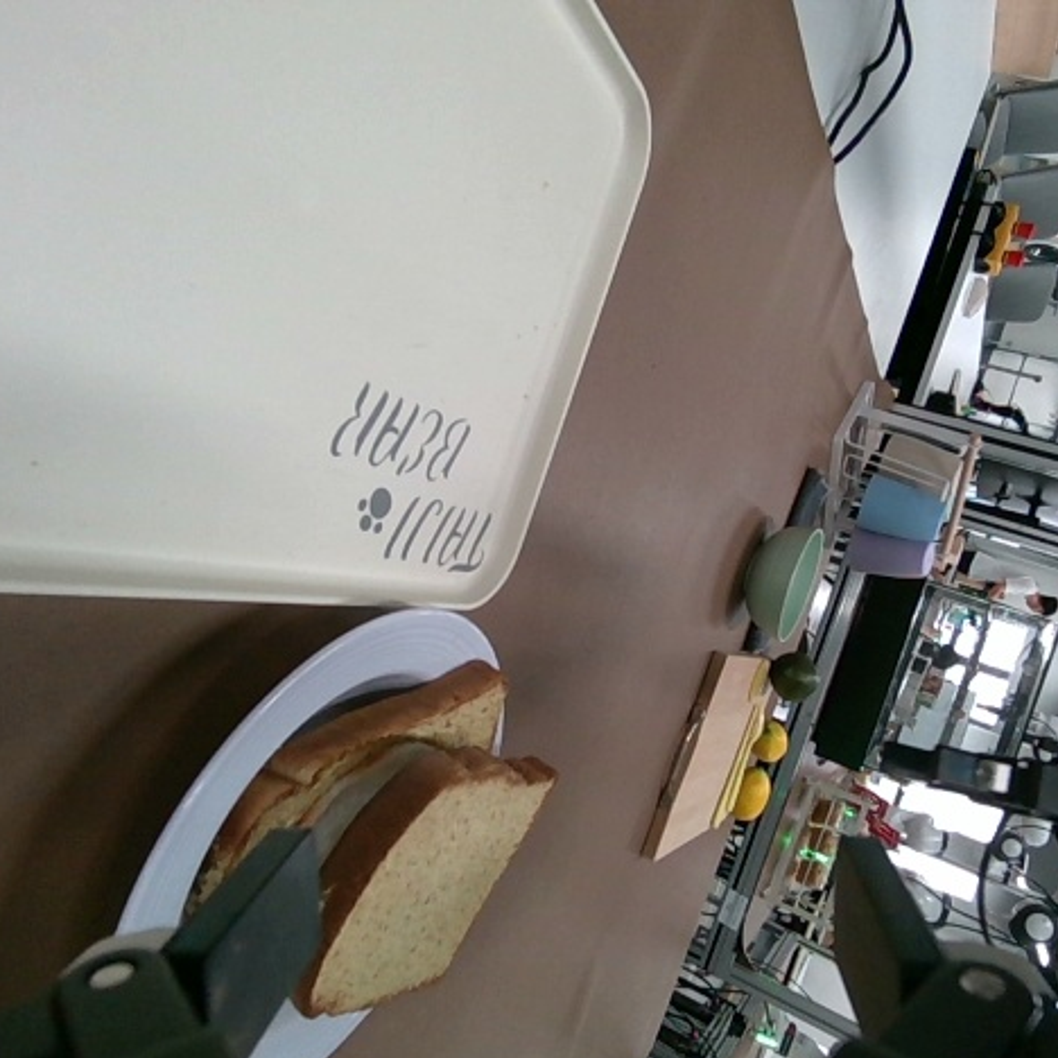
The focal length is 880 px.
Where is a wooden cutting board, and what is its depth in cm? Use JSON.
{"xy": [733, 690], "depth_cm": 102.3}
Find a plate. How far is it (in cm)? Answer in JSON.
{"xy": [403, 649], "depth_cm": 35.3}
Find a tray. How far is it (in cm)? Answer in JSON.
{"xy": [256, 270], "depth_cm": 26.7}
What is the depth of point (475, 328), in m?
0.38
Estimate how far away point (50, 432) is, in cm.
22.6
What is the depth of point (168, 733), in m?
0.30
